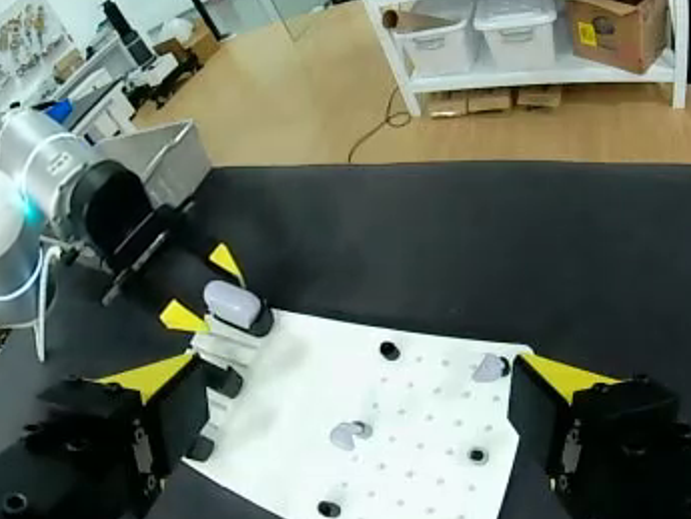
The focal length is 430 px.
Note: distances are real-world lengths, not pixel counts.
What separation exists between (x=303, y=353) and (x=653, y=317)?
0.261m

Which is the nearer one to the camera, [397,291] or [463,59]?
[397,291]

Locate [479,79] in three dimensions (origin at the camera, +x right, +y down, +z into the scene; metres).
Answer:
(0.516, -0.691, 1.473)

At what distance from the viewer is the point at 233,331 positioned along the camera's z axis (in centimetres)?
37.5

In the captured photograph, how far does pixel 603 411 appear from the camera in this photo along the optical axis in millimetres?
63

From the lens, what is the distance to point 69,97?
3.109m

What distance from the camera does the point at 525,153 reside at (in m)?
1.374

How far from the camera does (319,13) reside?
3.193 metres

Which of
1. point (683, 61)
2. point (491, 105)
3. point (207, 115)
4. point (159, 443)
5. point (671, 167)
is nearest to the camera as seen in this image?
point (159, 443)

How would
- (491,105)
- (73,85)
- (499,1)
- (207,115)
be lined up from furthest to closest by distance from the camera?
(73,85), (207,115), (491,105), (499,1)

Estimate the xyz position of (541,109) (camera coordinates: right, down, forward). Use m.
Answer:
(0.769, -0.578, 1.459)

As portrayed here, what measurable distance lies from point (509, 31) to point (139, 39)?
3.357 metres

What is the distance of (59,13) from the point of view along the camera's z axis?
3.111 meters

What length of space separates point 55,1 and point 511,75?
449.2cm

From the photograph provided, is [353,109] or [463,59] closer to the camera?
[463,59]

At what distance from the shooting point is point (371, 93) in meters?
2.021

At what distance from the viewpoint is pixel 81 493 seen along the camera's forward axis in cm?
5.0

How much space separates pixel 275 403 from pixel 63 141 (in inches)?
12.55

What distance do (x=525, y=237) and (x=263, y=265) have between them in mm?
252

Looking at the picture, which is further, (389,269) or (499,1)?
(499,1)

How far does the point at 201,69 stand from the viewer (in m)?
3.487

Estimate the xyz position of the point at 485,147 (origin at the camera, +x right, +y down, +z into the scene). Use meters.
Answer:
(0.521, -0.413, 1.479)

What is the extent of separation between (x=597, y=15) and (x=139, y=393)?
1.573 meters
